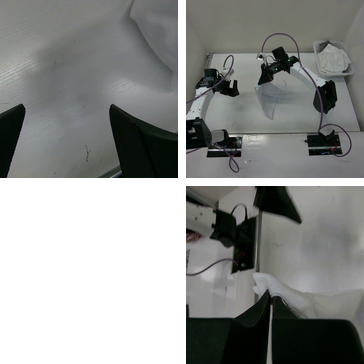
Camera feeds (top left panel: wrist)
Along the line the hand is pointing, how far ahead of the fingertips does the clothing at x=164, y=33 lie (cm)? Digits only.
19.3
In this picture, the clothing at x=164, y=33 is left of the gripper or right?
right
